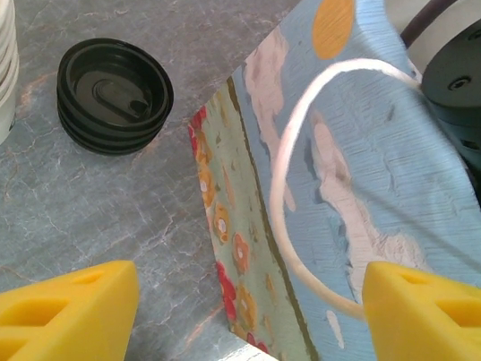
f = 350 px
> Starting at the middle of the photo, does the path to the black lid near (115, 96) head away from or towards the left border?
towards
> Imagine wiping the image blank with a sideways stroke beginning at the right border. Does the black lid vanish ahead of the centre point?
no
